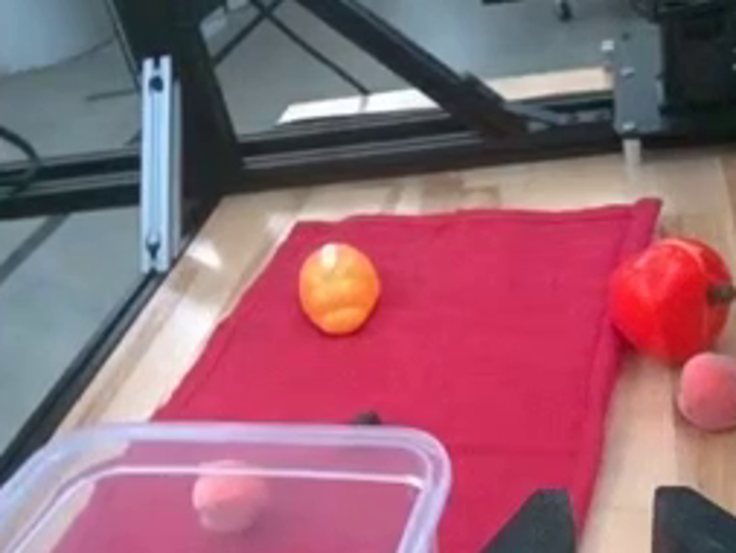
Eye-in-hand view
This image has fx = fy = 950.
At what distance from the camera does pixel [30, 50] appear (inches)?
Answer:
about 165.9 inches
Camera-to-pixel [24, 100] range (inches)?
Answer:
about 161.1 inches
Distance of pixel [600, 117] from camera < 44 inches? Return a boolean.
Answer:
true
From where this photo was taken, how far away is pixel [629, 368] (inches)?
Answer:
about 17.6 inches
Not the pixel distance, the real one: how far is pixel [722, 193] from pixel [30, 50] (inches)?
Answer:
about 159.6 inches
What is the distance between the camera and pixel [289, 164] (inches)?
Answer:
about 28.8 inches
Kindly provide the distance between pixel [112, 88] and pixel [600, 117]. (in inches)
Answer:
about 138.8 inches
